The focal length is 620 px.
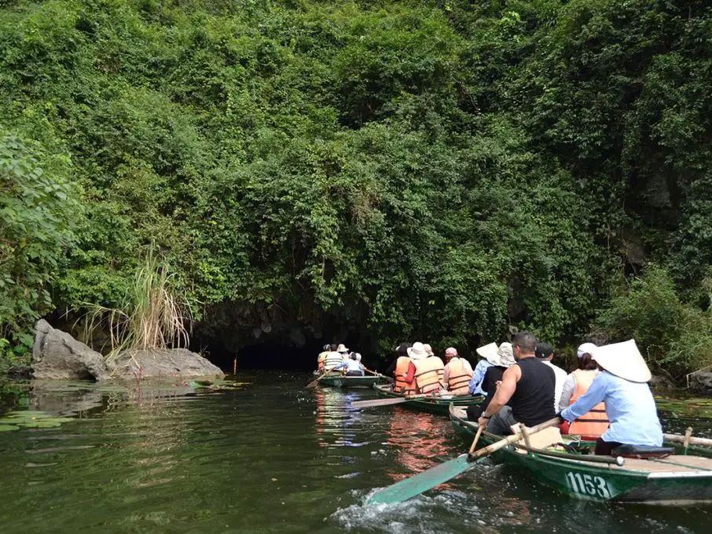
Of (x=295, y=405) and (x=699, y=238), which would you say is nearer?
(x=295, y=405)

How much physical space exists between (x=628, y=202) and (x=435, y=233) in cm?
629

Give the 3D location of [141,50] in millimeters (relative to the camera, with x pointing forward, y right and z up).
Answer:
(21198, -7368, 7420)

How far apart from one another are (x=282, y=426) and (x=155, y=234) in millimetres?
8352

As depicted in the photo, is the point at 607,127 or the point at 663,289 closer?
the point at 663,289

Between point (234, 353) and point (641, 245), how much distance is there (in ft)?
43.8

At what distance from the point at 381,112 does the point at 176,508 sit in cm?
1780

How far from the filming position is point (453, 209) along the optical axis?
17.8 metres

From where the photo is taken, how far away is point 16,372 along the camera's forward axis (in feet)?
42.4

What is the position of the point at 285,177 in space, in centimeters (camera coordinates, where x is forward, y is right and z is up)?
(1561, -177, 224)

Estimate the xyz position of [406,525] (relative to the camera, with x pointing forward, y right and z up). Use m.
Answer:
(4.33, 0.35, -1.79)

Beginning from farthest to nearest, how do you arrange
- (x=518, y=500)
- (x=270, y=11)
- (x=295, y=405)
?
1. (x=270, y=11)
2. (x=295, y=405)
3. (x=518, y=500)

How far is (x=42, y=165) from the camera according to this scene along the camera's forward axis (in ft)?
35.4

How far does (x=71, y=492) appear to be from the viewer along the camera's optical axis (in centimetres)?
473

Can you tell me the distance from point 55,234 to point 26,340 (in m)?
2.71

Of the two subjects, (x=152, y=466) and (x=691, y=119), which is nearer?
(x=152, y=466)

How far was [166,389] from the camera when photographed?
1156 cm

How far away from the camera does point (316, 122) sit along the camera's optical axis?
20753mm

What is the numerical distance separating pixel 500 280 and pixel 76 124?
1202 centimetres

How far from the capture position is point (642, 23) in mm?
18373

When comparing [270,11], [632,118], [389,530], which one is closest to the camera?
[389,530]

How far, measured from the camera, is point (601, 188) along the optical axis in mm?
18562

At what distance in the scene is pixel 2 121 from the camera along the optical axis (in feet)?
48.6
